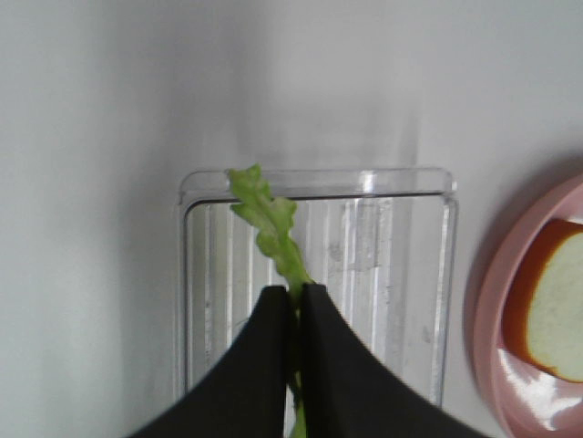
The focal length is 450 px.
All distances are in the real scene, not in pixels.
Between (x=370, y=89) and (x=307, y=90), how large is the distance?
0.037m

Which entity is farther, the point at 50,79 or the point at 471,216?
the point at 471,216

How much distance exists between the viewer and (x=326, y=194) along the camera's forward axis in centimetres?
25.4

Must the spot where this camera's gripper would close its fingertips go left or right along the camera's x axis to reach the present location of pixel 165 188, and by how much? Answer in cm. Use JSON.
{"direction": "left", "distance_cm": 6.3}

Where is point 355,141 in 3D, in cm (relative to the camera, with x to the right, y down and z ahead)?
(3.7, -3.2, 25.5)

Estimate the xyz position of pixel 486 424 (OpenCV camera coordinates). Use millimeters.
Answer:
(138, 158, 318)

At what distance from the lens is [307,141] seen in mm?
246

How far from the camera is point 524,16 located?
274 millimetres

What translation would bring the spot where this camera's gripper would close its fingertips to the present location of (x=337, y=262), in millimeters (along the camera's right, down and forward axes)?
(28, 5, 142)

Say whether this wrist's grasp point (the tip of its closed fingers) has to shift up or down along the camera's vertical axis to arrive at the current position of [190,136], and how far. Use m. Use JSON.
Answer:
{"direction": "up", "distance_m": 0.063}

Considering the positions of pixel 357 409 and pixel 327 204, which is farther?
pixel 327 204

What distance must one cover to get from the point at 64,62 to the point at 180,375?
167mm

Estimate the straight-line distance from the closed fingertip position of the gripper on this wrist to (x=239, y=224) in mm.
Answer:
126

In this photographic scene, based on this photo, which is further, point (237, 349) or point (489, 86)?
point (489, 86)

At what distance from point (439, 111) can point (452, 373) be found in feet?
0.564

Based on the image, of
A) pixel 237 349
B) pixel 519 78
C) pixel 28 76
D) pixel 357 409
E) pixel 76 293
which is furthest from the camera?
pixel 519 78

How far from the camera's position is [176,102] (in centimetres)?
22.2

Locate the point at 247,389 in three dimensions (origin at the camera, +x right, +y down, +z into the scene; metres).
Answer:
(-0.007, 0.030, 0.072)

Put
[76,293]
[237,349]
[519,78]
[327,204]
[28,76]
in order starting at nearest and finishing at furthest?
[237,349] → [28,76] → [76,293] → [327,204] → [519,78]

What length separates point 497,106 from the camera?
0.280 m

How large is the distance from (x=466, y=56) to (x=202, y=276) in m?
0.198

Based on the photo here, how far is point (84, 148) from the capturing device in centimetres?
21.3

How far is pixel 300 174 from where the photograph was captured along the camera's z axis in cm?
24.8

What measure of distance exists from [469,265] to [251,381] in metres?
0.251

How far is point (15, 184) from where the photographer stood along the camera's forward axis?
0.207 m

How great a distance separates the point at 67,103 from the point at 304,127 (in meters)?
0.116

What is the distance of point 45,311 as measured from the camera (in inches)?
8.61
